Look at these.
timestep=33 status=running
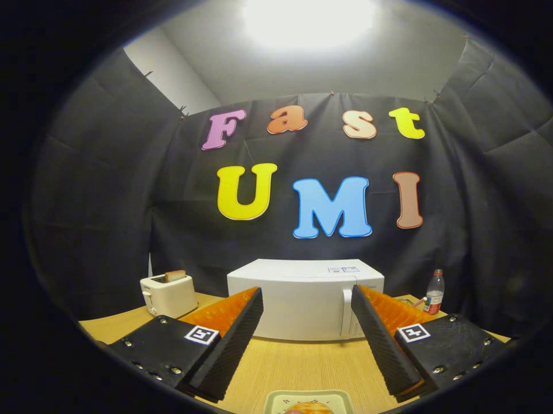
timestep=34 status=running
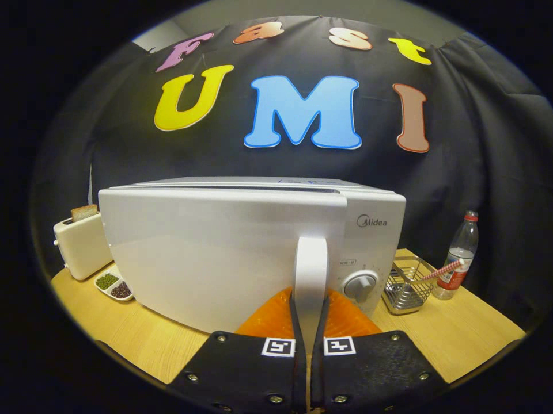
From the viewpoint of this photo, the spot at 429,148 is 435 millimeters away.
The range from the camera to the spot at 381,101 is 435 millimeters.
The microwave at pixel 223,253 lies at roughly 145 millimeters from the camera.
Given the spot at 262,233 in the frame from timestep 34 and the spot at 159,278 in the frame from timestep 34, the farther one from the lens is the spot at 159,278 in the frame from timestep 34.
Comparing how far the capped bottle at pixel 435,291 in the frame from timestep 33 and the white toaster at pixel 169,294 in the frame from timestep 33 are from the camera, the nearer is the capped bottle.
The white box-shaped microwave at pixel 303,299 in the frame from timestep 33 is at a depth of 379 millimeters.
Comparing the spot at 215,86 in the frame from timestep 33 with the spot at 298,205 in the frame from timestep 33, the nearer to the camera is the spot at 298,205 in the frame from timestep 33.
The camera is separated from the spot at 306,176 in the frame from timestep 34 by 520 millimeters.
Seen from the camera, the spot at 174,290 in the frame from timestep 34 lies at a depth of 172 millimeters.
